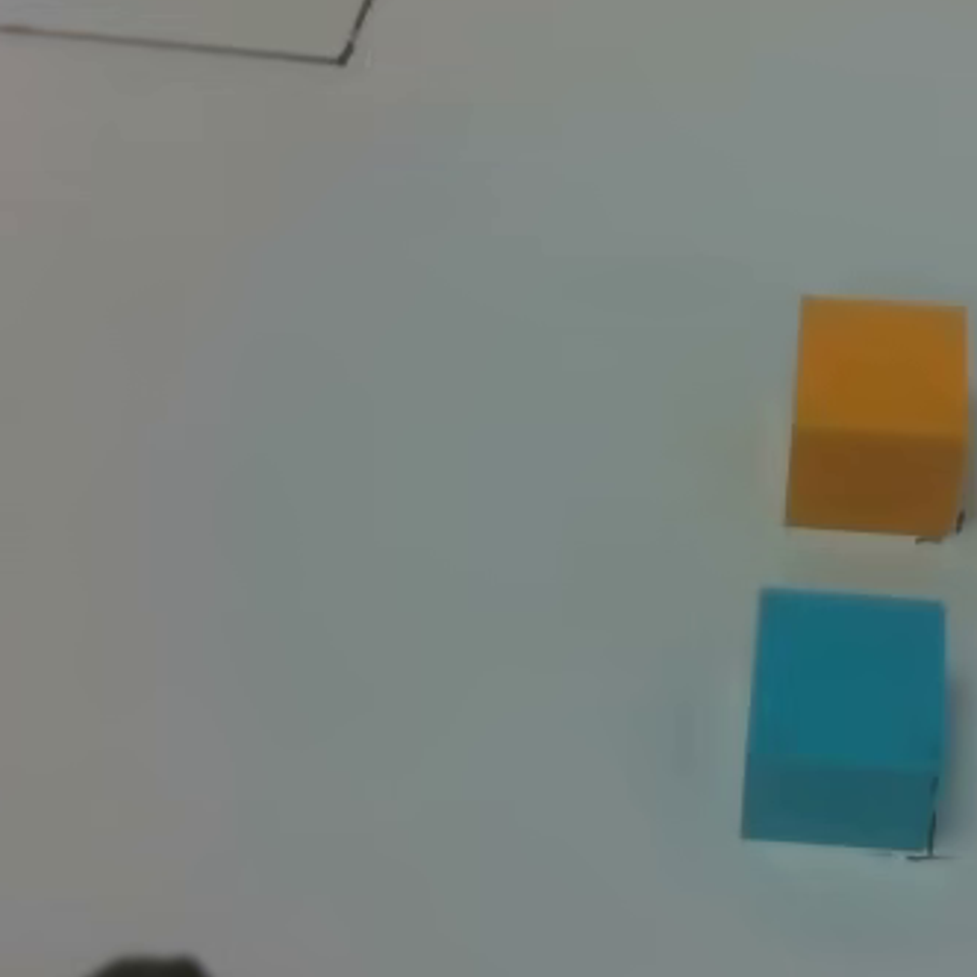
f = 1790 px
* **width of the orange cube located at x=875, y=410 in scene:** 0.040 m.
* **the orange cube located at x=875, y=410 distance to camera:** 0.411 m.
